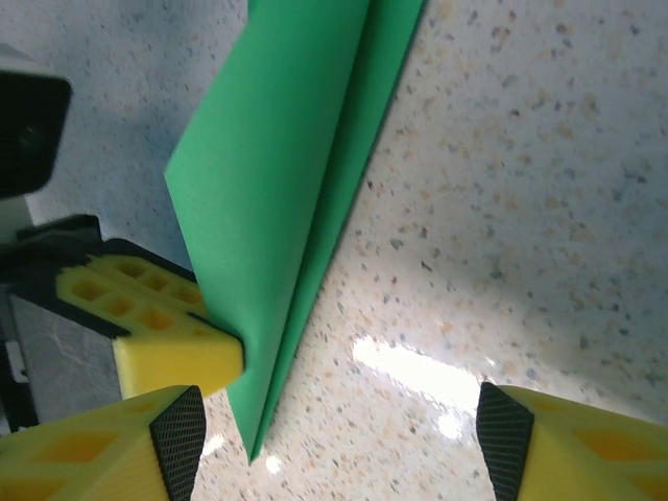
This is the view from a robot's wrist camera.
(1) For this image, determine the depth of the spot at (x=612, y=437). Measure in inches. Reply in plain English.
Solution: Roughly 2.7 inches.
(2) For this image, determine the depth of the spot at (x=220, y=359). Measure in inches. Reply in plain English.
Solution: Roughly 5.2 inches.
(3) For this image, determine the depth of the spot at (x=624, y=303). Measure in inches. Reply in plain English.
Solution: Roughly 3.7 inches.
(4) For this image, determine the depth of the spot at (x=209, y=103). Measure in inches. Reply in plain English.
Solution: Roughly 4.3 inches.
